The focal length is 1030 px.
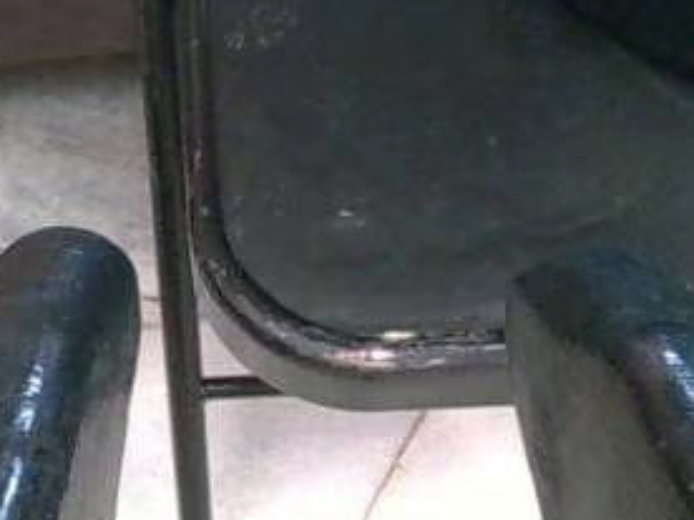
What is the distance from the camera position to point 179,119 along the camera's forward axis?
1.424 ft

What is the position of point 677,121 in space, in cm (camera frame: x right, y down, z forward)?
(12.3, -5.2, 39.7)

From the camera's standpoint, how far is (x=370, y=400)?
35.7 cm

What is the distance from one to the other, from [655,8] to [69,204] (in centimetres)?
57.6

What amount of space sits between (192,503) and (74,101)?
1.354 ft

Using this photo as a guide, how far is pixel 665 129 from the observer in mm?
395

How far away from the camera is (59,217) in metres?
0.84

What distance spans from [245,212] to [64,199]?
518 millimetres

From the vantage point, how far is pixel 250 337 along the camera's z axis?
352 millimetres

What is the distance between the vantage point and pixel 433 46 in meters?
0.41

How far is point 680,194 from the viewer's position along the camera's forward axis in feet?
1.25

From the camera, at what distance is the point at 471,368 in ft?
1.15

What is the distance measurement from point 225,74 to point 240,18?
0.03 meters

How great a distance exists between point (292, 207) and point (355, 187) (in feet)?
0.08

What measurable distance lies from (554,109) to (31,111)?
60.6 centimetres

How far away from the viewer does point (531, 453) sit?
10.5 cm

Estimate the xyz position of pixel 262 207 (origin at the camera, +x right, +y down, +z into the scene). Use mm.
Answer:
(-31, -19, 371)

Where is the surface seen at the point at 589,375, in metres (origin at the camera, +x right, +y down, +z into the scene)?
(0.020, 0.010, 0.089)
